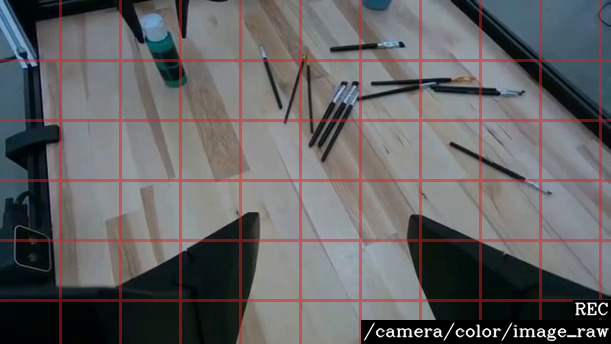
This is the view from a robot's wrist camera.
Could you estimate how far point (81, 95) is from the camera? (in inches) 17.6
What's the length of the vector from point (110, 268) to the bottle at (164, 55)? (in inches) 10.8
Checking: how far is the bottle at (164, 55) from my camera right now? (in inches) 16.3
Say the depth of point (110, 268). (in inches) 13.1
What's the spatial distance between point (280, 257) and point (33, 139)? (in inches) 13.8
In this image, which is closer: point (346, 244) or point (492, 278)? point (492, 278)
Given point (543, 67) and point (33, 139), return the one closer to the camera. point (33, 139)
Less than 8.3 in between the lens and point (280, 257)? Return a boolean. false
